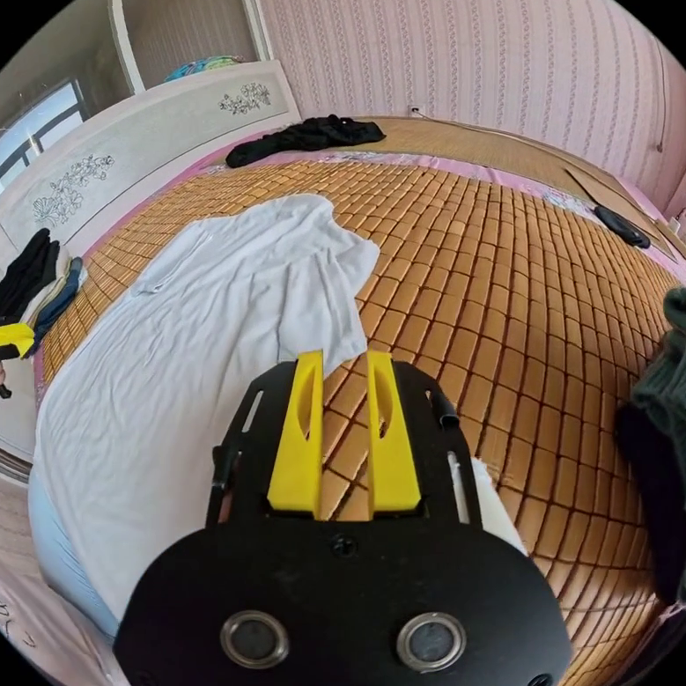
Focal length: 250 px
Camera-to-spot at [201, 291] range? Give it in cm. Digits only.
30
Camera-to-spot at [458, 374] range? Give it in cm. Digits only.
19
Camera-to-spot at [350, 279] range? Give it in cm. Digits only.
27
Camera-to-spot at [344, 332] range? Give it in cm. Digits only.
23
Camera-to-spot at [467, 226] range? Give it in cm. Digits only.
31
